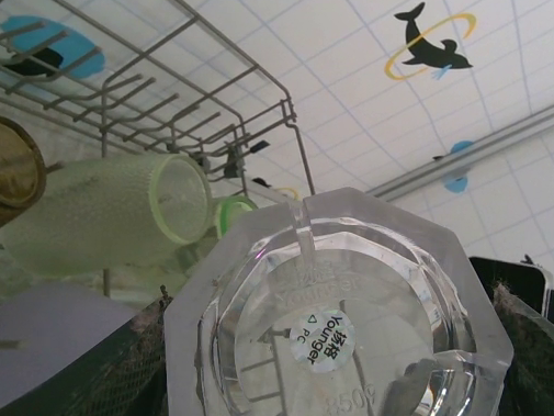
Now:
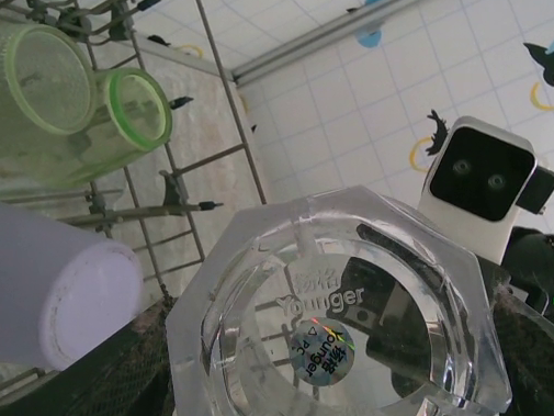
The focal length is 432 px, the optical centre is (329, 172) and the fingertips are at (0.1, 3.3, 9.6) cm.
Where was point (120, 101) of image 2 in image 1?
[227, 223]
